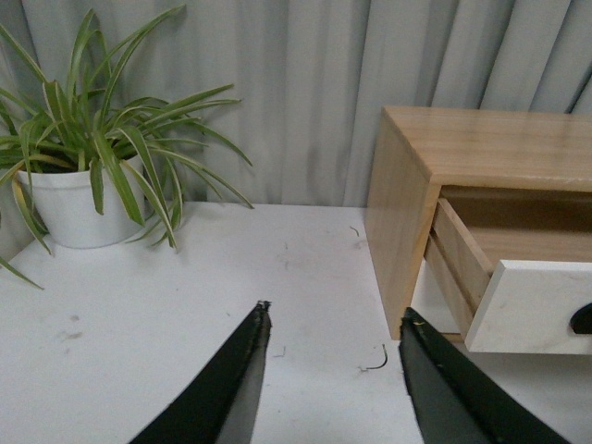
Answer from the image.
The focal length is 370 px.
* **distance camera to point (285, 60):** 0.575 metres
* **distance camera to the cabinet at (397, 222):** 0.428 metres
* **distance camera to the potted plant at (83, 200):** 0.503 metres
